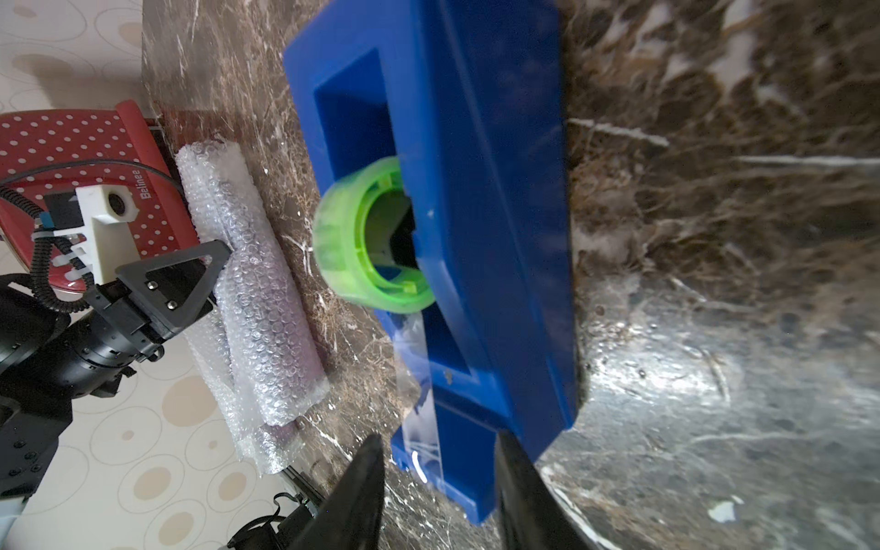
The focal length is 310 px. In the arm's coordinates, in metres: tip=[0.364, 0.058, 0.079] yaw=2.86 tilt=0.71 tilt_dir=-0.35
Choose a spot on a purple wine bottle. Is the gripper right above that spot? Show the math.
Purple wine bottle: pixel (279, 304)
Where the gripper would land: (538, 341)
Gap right in the image: about -0.247 m
Gap up in the image: about -0.063 m (as if seen from straight overhead; perspective puts the point's pixel above the landing spot)
Image right, in the arm's axes = (cos(yaw), sin(yaw)) = (cos(2.86), sin(2.86)) = (-0.961, 0.278)
Image up, in the arm's axes = (-sin(yaw), cos(yaw)) = (-0.278, -0.961)
Move = gap right * image right + gap up * image up = -0.247 * (-0.961, 0.278) + (-0.063) * (-0.278, -0.961) = (0.255, -0.008) m
Target = tip + move = (0.364, 0.058) + (0.255, -0.008) = (0.619, 0.050) m
Distance to move = sqrt(0.255^2 + (-0.008)^2) = 0.255 m
Lined up (within 0.02 m)? 0.255 >= 0.02, so no
